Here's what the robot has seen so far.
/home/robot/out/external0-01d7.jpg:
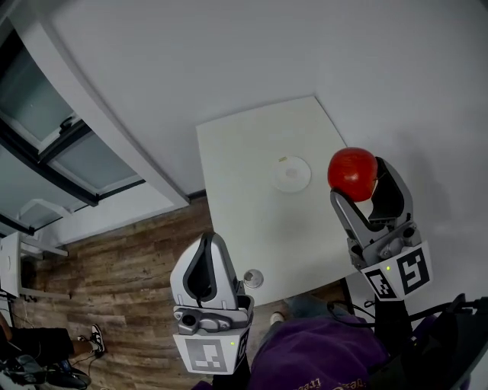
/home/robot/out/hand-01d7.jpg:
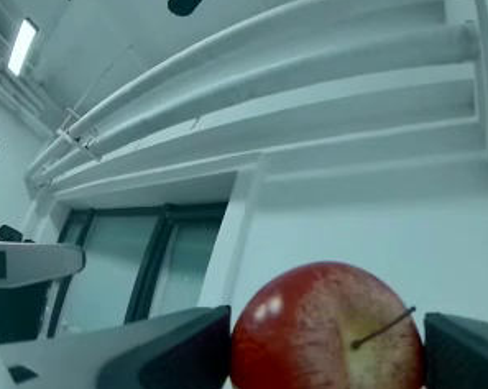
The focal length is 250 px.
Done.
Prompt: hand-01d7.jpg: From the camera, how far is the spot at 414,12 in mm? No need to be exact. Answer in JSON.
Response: {"value_mm": 1038}

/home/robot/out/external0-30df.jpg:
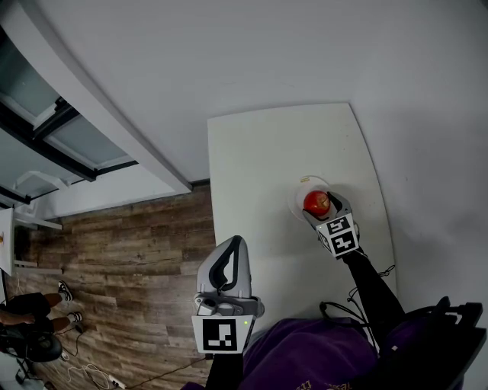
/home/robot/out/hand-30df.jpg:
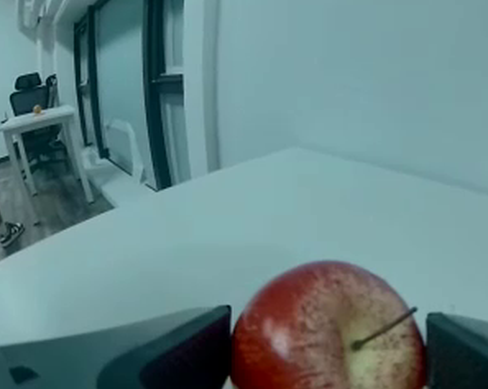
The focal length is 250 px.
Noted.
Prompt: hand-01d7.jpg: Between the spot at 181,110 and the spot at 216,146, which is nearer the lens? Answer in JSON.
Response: {"value": "spot at 181,110"}

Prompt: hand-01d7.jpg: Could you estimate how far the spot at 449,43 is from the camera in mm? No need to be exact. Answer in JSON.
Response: {"value_mm": 525}

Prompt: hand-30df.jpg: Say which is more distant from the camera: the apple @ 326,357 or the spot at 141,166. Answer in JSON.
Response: {"value": "spot at 141,166"}

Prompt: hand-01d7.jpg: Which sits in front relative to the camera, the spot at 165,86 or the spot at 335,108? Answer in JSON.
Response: {"value": "spot at 335,108"}

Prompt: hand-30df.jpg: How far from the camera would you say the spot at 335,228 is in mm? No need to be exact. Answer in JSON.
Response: {"value_mm": 266}

